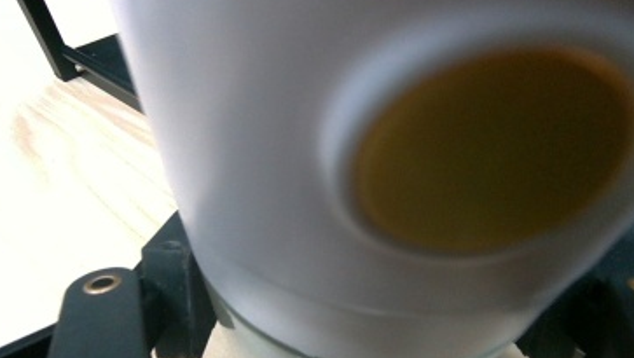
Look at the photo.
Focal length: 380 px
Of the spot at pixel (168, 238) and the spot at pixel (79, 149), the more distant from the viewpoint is the spot at pixel (79, 149).
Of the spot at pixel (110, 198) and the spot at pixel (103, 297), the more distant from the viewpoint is the spot at pixel (110, 198).
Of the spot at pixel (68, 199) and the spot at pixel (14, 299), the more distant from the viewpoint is the spot at pixel (68, 199).
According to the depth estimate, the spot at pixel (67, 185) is 17.6 centimetres from the camera.
